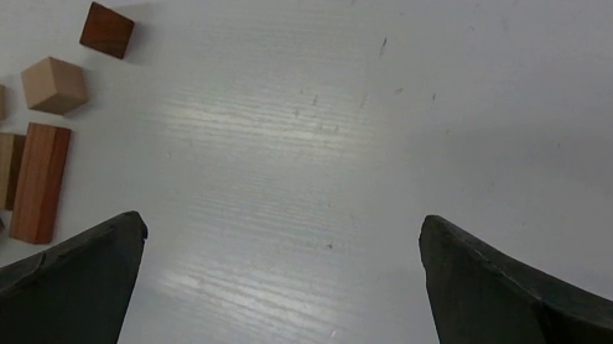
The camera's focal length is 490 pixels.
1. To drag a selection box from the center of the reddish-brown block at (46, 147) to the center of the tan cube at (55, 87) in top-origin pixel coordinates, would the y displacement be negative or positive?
Negative
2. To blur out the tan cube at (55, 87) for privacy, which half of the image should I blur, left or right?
Left
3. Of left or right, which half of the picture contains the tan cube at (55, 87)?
Left
